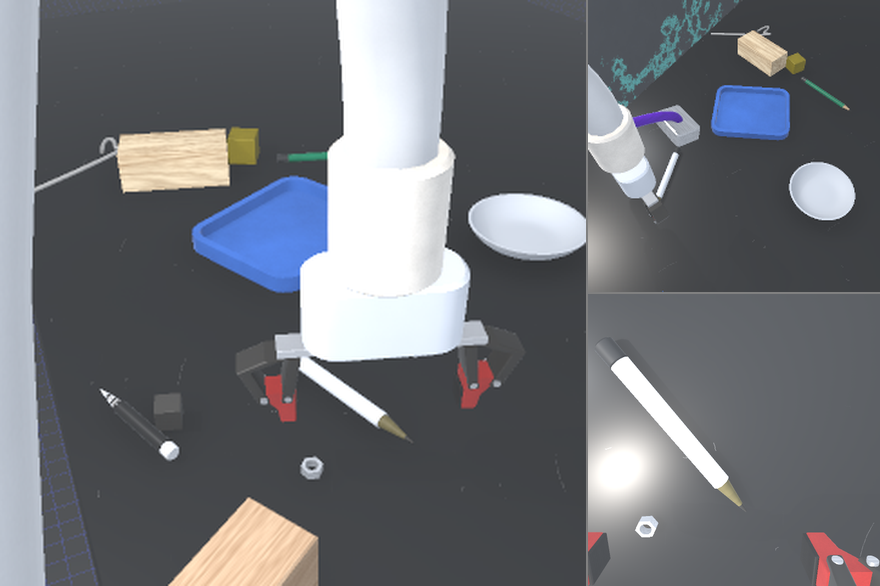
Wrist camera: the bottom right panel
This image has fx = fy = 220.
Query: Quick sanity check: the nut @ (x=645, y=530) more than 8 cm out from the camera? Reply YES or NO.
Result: YES.
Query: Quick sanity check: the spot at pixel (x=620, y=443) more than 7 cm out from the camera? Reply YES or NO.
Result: YES.
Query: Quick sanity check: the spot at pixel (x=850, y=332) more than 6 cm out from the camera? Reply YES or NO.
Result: YES.
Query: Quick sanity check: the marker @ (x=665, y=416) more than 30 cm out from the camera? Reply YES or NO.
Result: NO.
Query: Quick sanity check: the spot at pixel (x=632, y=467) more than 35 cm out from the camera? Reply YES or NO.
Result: NO.
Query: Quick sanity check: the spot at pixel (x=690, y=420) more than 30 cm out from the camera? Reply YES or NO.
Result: NO.
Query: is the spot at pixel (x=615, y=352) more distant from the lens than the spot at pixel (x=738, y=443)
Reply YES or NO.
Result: NO.
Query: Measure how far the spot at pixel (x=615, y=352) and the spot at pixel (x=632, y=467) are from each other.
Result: Approximately 7.4 cm.
